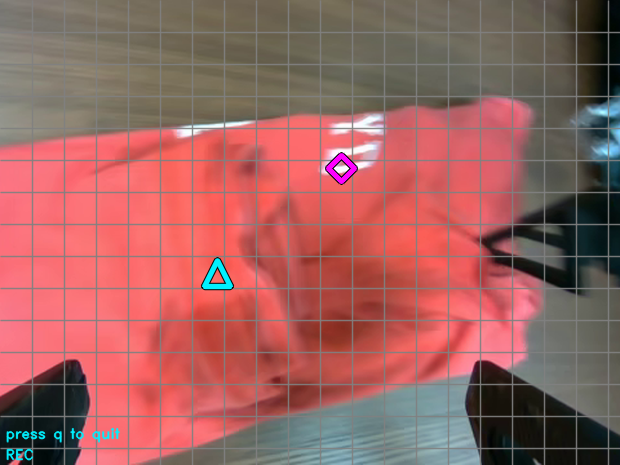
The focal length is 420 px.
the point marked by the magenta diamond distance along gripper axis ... 23.1 centimetres
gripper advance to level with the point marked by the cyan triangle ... 16.1 centimetres
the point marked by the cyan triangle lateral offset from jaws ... 4.0 centimetres to the left
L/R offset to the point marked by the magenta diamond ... 4.5 centimetres to the right
